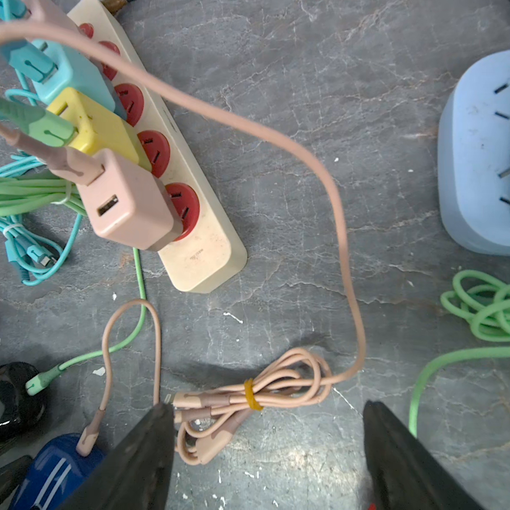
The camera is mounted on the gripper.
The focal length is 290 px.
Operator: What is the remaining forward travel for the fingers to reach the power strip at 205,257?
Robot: 9.6cm
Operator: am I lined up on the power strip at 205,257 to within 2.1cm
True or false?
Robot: false
